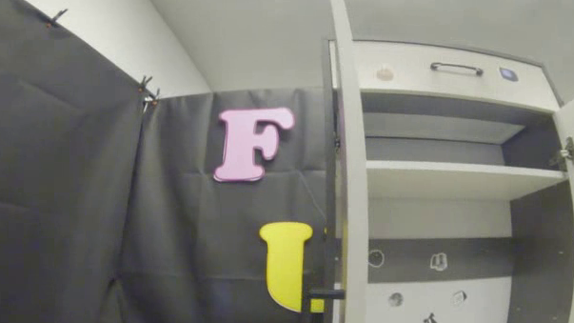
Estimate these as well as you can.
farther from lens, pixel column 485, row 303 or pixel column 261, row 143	pixel column 261, row 143
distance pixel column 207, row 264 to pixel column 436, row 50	63.0 centimetres
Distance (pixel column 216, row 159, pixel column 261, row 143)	11.8 centimetres
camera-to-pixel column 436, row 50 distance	32.9 centimetres
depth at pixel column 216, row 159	72.4 centimetres
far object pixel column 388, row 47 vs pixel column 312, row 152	pixel column 312, row 152
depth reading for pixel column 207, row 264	62.4 centimetres
